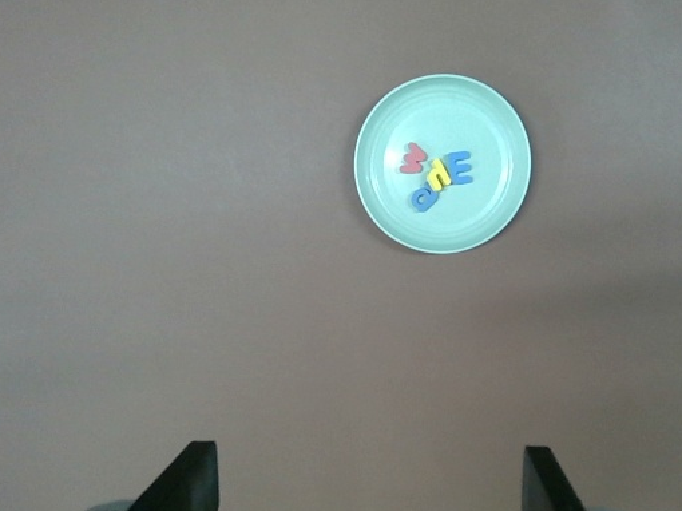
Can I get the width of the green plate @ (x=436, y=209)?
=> The green plate @ (x=436, y=209) has a width of 19.8 centimeters.
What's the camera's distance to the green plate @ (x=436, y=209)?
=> The z-distance from the camera to the green plate @ (x=436, y=209) is 61.4 centimeters.
